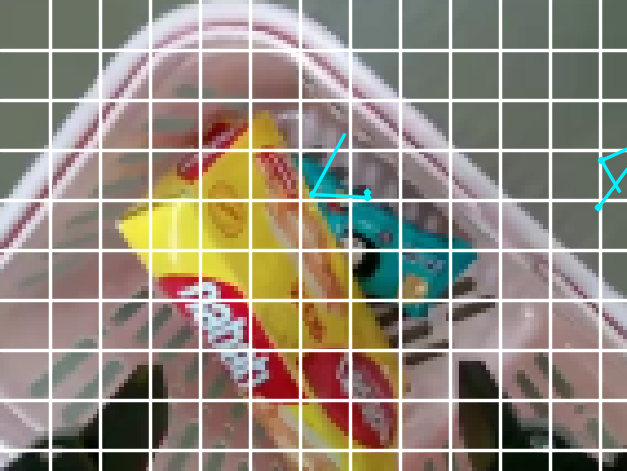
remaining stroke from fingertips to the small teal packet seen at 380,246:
13 cm.
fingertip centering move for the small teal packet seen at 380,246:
Right: 3 cm; up: 1 cm.
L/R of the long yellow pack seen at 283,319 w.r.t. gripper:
Left.
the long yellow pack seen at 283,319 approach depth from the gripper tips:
6 cm.
